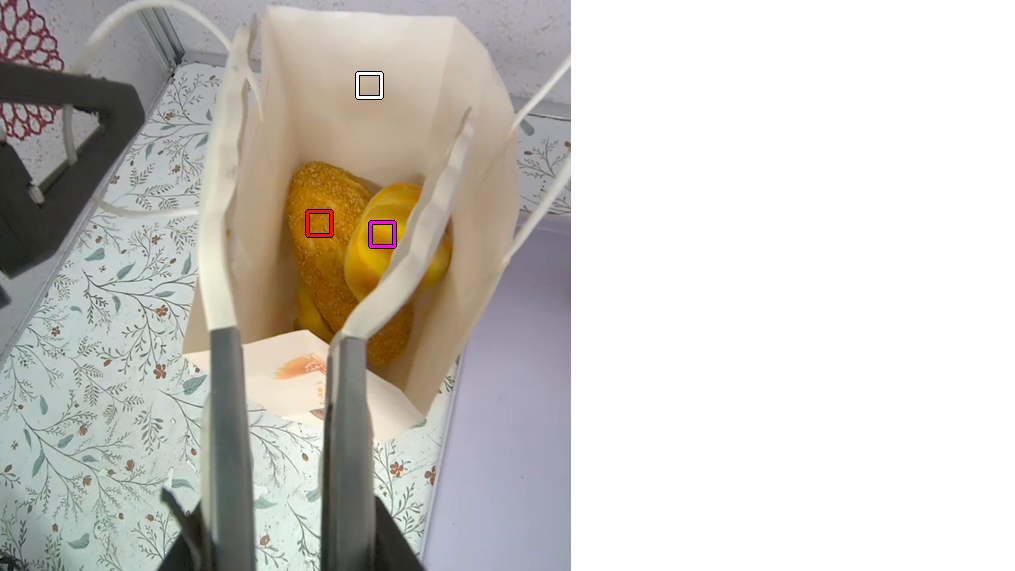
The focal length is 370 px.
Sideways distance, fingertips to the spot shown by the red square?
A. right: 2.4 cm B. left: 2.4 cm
A
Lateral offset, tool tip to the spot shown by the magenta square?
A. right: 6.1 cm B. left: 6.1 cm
A
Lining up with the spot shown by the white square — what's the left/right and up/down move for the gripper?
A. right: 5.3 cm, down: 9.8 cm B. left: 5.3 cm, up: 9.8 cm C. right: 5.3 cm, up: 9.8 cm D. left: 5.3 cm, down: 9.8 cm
C
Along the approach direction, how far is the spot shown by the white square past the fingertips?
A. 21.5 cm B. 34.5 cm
A
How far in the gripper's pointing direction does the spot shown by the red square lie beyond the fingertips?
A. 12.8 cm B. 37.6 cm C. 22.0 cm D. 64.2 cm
C
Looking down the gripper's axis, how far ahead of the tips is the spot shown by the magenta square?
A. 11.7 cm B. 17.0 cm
B
